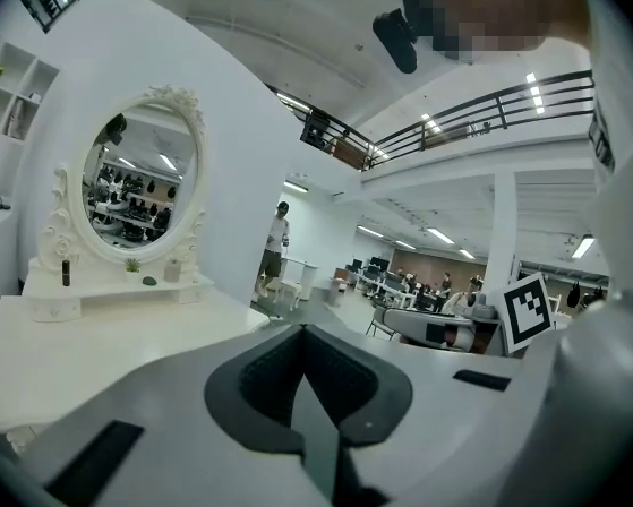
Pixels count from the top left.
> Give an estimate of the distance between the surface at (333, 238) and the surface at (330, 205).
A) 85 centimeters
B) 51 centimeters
A)
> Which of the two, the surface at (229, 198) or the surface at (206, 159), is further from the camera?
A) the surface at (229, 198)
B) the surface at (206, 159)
A)
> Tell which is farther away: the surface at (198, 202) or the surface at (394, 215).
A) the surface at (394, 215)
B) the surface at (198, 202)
A)
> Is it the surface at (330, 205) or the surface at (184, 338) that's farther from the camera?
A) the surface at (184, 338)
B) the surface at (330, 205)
B)
